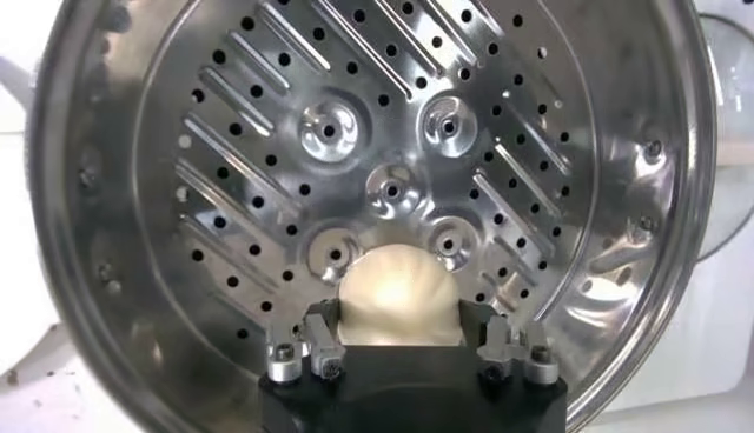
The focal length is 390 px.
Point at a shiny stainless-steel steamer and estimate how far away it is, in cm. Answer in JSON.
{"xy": [271, 135], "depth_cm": 21.2}
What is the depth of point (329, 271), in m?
0.23
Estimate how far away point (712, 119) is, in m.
0.18
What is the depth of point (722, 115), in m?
0.44
